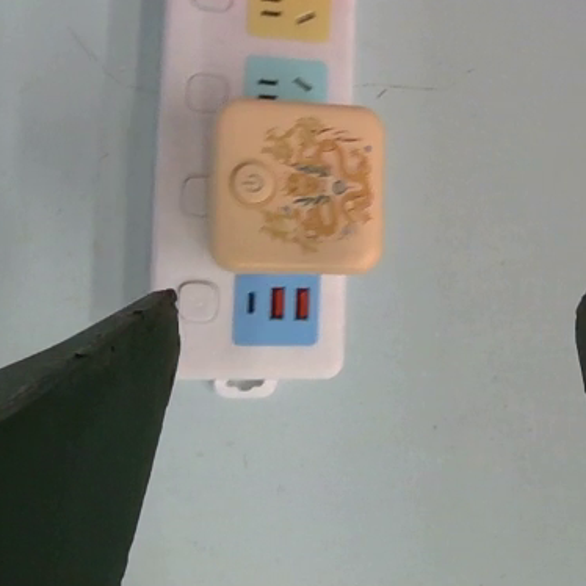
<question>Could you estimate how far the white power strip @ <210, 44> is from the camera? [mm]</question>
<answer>Approximately 273 millimeters.</answer>
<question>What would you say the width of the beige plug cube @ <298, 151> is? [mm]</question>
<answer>Approximately 56 millimeters.</answer>
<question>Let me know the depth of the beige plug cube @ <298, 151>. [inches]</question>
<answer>Approximately 8.6 inches.</answer>
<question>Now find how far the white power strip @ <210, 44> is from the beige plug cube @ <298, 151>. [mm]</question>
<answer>Approximately 84 millimeters.</answer>
